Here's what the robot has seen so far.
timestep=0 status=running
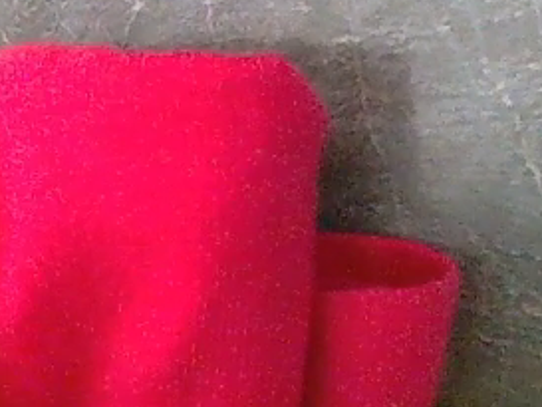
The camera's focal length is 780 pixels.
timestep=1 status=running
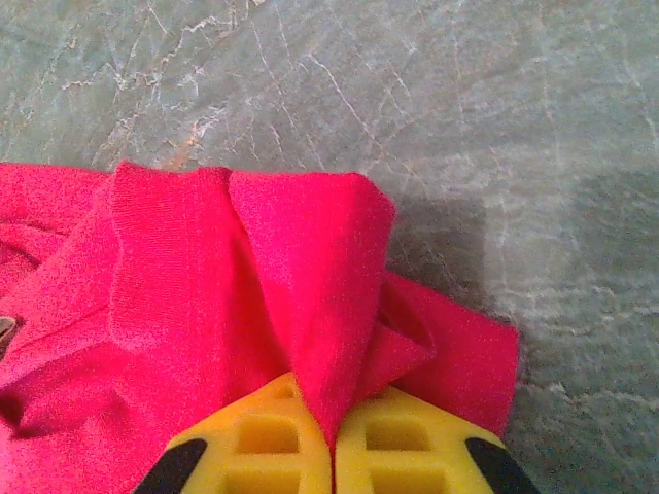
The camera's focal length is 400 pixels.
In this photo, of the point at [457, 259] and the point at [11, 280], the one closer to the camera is the point at [457, 259].
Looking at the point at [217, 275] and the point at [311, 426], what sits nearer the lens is the point at [311, 426].
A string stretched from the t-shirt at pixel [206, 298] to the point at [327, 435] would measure 2.0 inches.
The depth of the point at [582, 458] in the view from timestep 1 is 3.2 inches.
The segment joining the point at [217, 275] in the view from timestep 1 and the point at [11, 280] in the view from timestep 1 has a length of 4.7 inches.
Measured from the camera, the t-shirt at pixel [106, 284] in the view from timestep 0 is 3.1 inches away.
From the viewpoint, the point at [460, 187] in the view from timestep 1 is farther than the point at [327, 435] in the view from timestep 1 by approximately 1.1 inches.
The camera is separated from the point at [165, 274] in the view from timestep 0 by 3.0 inches.
